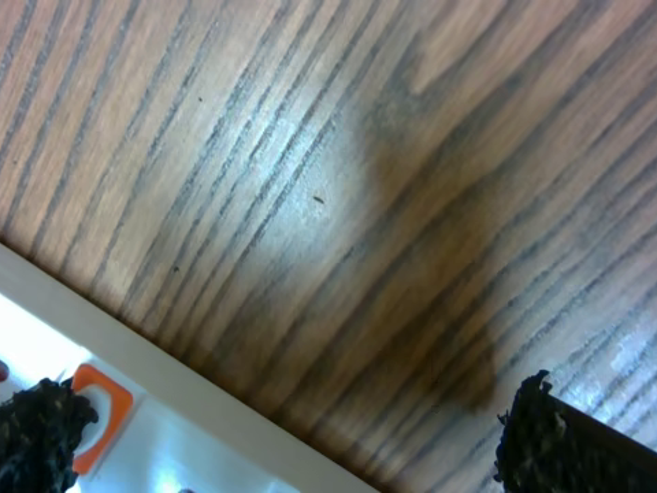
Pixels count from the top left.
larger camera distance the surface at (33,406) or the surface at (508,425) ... the surface at (508,425)
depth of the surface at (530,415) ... 9.1 cm
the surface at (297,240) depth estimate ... 10.8 cm
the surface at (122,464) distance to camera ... 9.8 cm
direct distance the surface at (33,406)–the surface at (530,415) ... 9.4 cm
